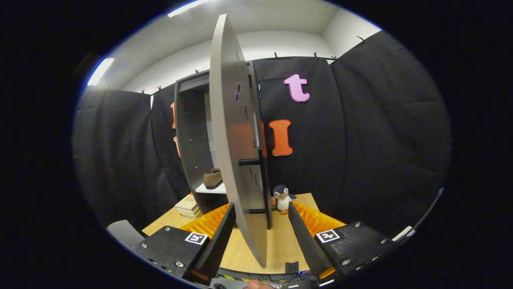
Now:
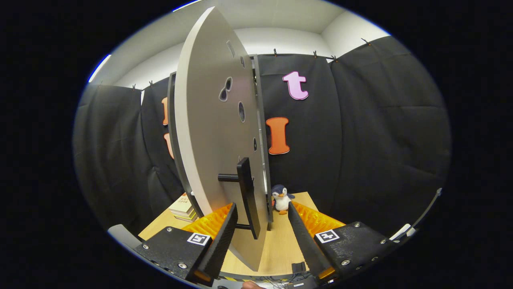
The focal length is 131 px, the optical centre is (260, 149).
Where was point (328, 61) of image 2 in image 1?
[328, 62]
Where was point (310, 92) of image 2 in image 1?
[311, 94]
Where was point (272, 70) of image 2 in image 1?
[273, 73]
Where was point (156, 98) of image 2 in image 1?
[165, 103]
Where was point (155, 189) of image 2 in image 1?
[163, 188]
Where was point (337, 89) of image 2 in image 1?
[338, 90]
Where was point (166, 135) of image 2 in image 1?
[174, 138]
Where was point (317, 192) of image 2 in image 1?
[320, 193]
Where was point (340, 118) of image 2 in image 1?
[342, 118]
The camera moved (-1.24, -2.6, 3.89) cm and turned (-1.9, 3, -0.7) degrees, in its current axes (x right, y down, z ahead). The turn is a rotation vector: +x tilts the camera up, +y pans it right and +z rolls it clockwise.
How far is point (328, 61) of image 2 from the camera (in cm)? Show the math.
In image 1: (328, 62)
Lens distortion: too large to triangulate
Estimated depth ≈ 81.7 cm
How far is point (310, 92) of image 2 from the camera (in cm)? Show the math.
In image 1: (311, 94)
Lens distortion: too large to triangulate
Estimated depth ≈ 88.6 cm
